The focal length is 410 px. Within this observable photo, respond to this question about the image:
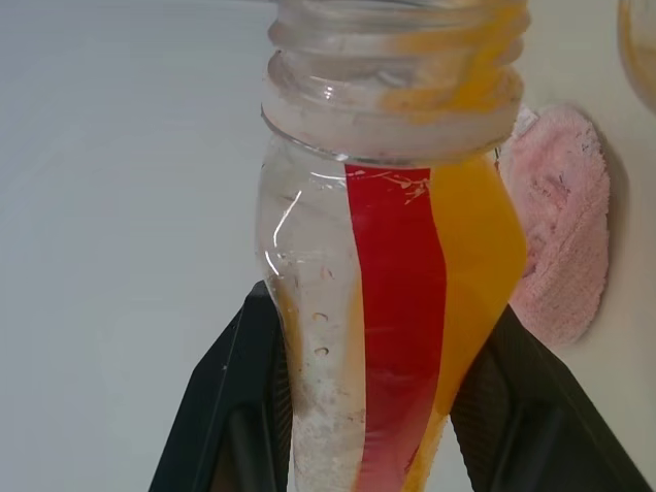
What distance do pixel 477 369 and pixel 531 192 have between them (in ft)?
1.13

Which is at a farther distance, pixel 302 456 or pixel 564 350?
pixel 564 350

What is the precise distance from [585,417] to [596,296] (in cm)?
29.3

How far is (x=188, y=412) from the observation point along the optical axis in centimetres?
6.1

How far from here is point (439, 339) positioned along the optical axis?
0.06m

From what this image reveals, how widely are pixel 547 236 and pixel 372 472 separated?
28.8 cm

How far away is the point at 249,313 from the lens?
0.07 metres

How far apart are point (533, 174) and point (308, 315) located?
1.215ft

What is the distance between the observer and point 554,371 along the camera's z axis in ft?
0.21

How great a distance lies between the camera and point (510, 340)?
0.219ft

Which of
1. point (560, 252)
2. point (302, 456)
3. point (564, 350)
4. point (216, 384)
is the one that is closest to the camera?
point (216, 384)

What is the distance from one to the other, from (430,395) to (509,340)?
0.02 meters

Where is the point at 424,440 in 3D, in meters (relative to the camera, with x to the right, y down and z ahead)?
(0.018, 0.037, 0.076)

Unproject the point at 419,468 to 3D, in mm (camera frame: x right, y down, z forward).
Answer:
(19, 47, 84)

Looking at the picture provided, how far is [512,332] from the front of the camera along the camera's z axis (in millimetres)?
68

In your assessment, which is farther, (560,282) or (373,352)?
(560,282)

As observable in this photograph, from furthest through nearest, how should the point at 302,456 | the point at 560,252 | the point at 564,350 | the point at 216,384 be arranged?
the point at 564,350
the point at 560,252
the point at 302,456
the point at 216,384

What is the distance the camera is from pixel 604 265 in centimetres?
29.8

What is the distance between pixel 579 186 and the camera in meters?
0.30

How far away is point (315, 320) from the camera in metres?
0.07

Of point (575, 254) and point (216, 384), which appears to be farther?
point (575, 254)

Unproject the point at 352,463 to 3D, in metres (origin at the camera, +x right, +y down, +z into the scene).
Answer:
(0.005, 0.046, 0.084)

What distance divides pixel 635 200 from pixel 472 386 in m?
0.29
